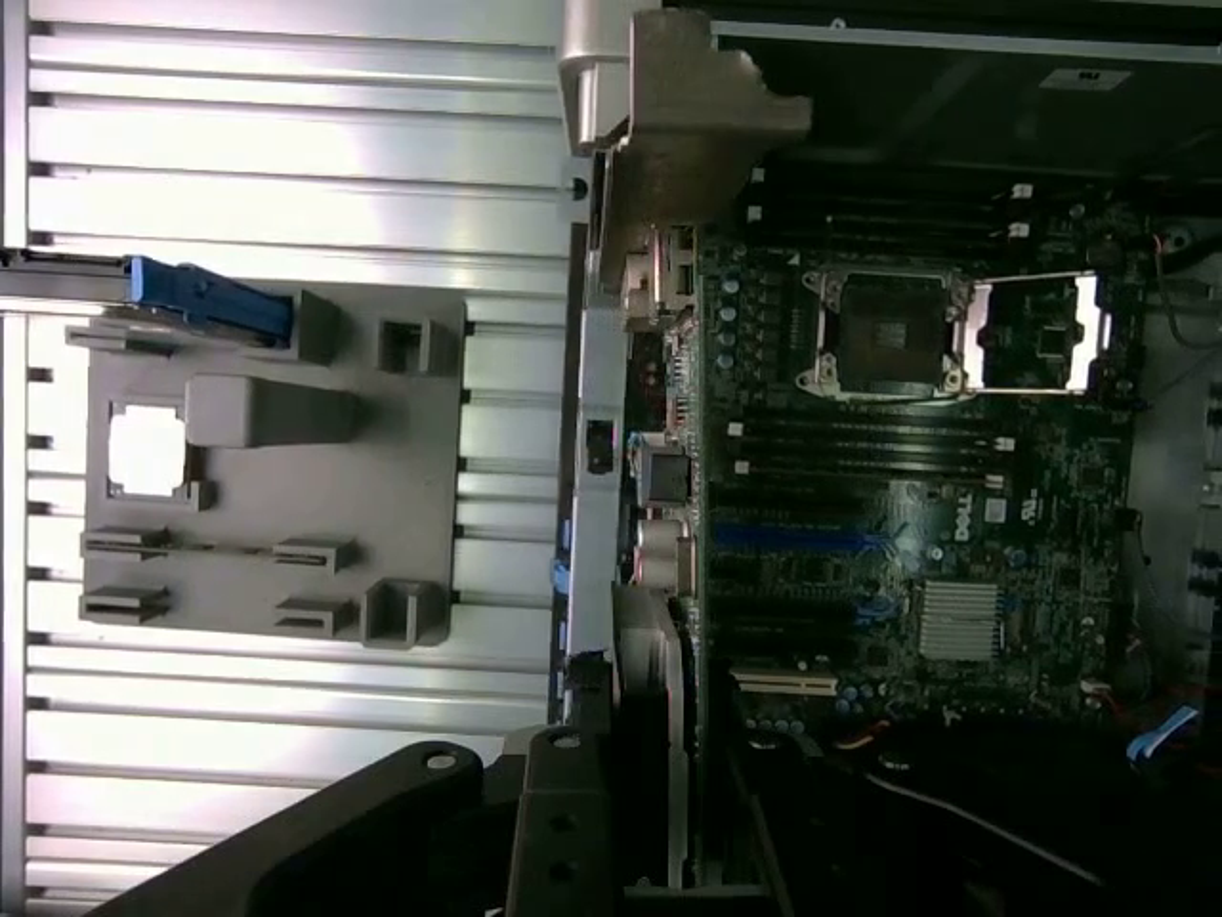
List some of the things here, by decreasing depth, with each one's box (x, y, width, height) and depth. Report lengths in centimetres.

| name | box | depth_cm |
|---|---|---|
| green computer motherboard | [674, 233, 468, 499] | 42.5 |
| white square chip | [983, 497, 25, 26] | 42.4 |
| blue plastic connector | [128, 256, 166, 92] | 31.6 |

